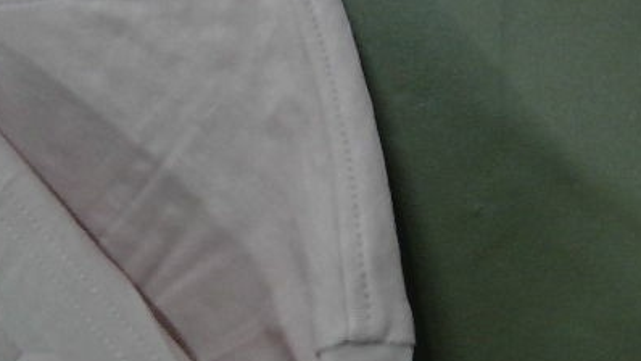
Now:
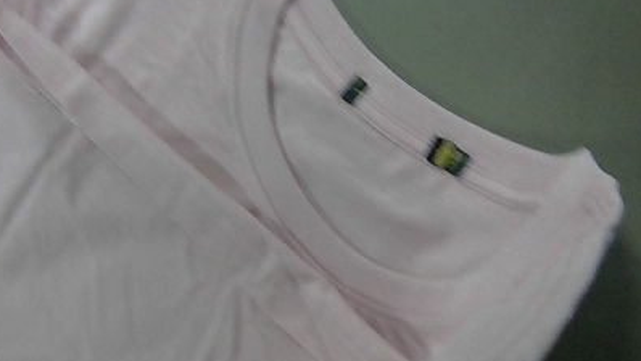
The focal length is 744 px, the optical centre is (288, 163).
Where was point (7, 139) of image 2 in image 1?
out of view
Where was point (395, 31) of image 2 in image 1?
out of view
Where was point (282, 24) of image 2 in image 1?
out of view
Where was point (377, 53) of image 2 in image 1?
out of view
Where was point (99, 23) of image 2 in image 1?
out of view
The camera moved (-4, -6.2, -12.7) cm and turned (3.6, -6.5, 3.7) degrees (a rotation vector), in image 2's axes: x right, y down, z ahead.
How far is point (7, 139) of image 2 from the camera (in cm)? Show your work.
Match in image 1: out of view, so can't triangulate
Estimated depth ≈ 38.2 cm
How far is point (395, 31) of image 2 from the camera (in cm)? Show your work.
Match in image 1: out of view, so can't triangulate
Estimated depth ≈ 33.2 cm
